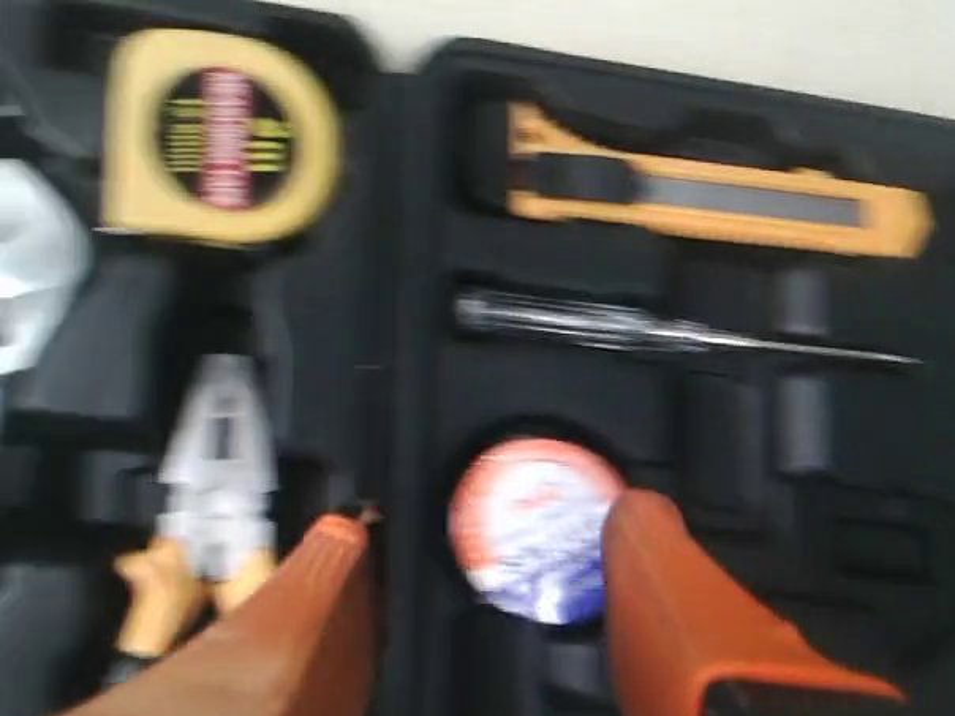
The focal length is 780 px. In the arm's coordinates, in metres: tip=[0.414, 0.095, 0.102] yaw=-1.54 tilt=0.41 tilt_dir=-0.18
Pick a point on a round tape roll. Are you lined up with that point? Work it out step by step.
Round tape roll: at (532, 501)
Where the gripper would land: (466, 480)
Gap right in the image ≈ 0.017 m
Gap up in the image ≈ -0.005 m
Image right, in the arm's axes = (cos(yaw), sin(yaw)) = (cos(-1.54), sin(-1.54)) = (0.031, -1.000)
Image up, in the arm's axes = (-sin(yaw), cos(yaw)) = (1.000, 0.031)
Move = gap right × image right + gap up × image up = 0.017 × (0.031, -1.000) + (-0.005) × (1.000, 0.031) = (-0.004, -0.017) m
New position = tip + move = (0.414, 0.095) + (-0.004, -0.017) = (0.410, 0.078) m
Distance to move = √((-0.004)² + (-0.017)²) = 0.017 m
Lined up (within 0.02 m)? 0.017 < 0.02, so yes
